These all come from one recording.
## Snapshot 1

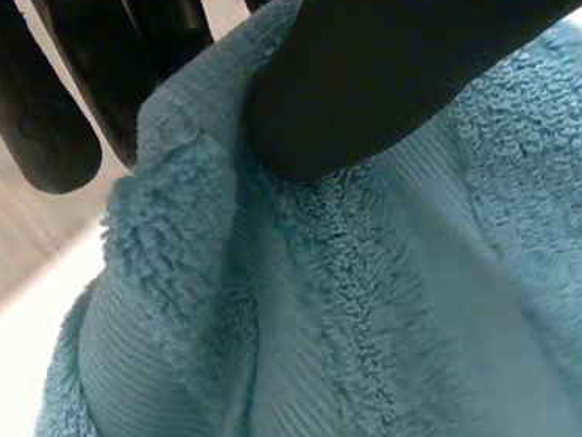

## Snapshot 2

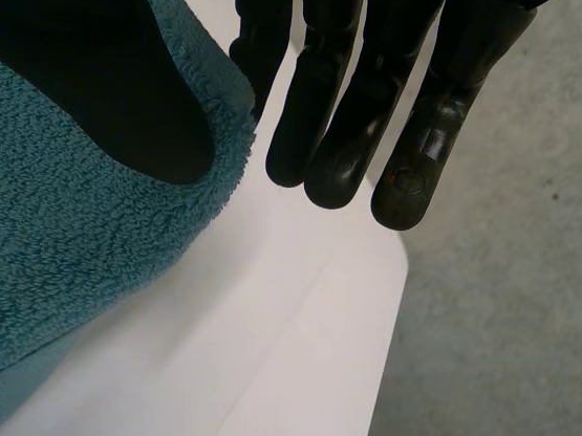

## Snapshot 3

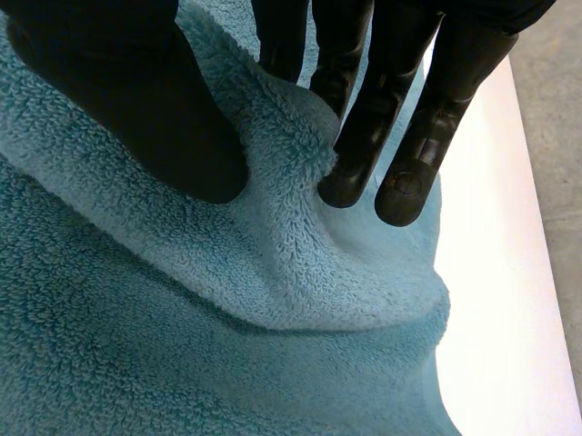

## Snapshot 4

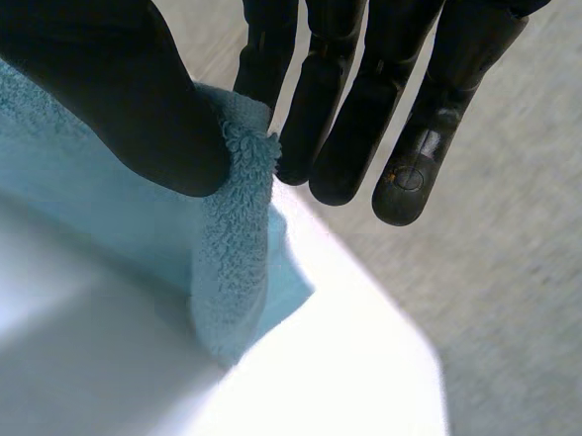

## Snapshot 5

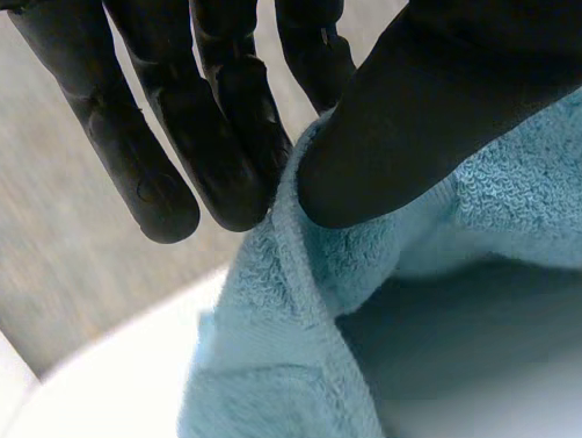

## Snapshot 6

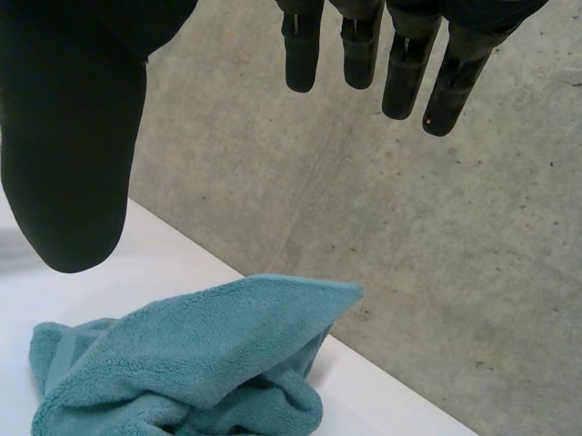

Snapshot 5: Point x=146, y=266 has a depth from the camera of 61.2 cm.
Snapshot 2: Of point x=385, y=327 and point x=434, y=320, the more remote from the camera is point x=434, y=320.
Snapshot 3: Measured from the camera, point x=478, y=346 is 32.5 cm away.
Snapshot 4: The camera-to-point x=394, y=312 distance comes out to 66.8 cm.
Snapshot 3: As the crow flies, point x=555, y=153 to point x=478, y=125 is 17.5 cm.
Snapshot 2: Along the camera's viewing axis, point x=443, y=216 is 61.9 cm out.
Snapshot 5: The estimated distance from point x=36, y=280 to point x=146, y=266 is 13.8 cm.
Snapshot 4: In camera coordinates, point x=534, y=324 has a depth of 63.6 cm.
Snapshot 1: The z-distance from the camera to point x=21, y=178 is 65.2 cm.
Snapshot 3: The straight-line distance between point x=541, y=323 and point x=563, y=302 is 8.2 cm.
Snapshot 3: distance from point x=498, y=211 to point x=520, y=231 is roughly 6.1 cm
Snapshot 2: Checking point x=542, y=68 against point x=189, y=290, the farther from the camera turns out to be point x=542, y=68.
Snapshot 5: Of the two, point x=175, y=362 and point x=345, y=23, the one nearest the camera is point x=175, y=362.
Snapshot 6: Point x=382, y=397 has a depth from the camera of 57.8 cm.
